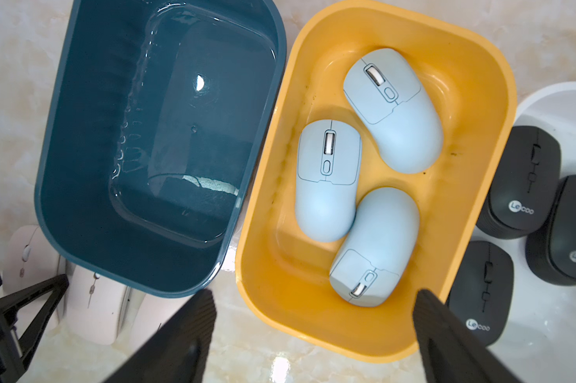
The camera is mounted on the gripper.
In a straight line, how far is the yellow bin at 459,65 from the fingertips?
It's 0.204 m.

Next target the mouse at 383,89: what gripper-frame move gets the fingertips there?
Travel 0.054 m to the right, 0.041 m up and 0.155 m forward.

